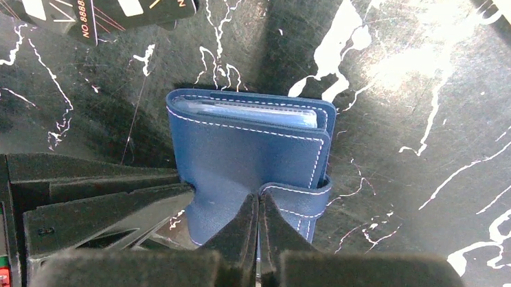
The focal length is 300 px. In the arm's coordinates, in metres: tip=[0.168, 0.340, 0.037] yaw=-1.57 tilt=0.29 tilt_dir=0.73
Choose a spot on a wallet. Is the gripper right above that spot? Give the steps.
Wallet: at (251, 139)
Going straight down, the gripper lands at: (266, 172)
Gap right in the picture: about -0.004 m
Gap up in the picture: about 0.033 m
Picture right, in the arm's axes = (cos(yaw), sin(yaw)) = (cos(-1.57), sin(-1.57)) = (0.001, -1.000)
Picture up, in the arm's axes = (-sin(yaw), cos(yaw)) = (1.000, 0.001)
Move = gap right * picture right + gap up * picture up = -0.004 * (0.001, -1.000) + 0.033 * (1.000, 0.001) = (0.033, 0.004) m
New position = tip + move = (0.168, 0.340) + (0.033, 0.004) = (0.201, 0.344) m
Distance to move = sqrt(0.033^2 + 0.004^2) = 0.033 m
Lined up (within 0.02 m)? 0.033 >= 0.02, so no
